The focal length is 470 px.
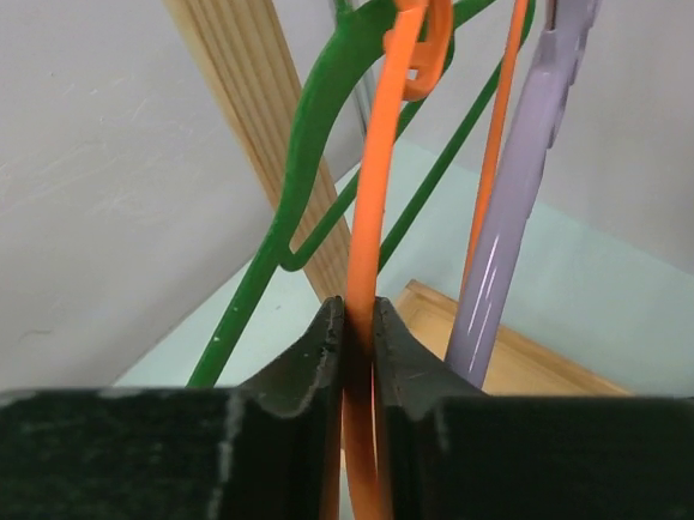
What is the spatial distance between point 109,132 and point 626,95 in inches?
23.14

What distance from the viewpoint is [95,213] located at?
0.59 m

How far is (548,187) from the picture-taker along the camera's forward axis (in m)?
0.68

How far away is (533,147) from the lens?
0.453ft

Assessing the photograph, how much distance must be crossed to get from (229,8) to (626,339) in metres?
0.58

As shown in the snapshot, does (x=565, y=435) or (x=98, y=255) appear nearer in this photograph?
(x=565, y=435)

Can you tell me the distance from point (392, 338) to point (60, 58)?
528 mm

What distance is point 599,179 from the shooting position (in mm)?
599

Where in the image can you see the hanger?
(374, 192)

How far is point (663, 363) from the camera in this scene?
0.54 meters

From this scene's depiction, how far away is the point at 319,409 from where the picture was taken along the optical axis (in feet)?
0.24

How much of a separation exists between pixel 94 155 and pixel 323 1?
0.38 metres

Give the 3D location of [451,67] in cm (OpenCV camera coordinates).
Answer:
(14.7, -27.2, 65.2)

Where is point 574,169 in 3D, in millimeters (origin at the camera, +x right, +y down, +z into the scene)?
(308, -122, 619)

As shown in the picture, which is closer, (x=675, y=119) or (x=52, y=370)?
(x=675, y=119)

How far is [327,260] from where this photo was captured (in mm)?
379

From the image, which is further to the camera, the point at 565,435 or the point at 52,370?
the point at 52,370

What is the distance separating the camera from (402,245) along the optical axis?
0.72m
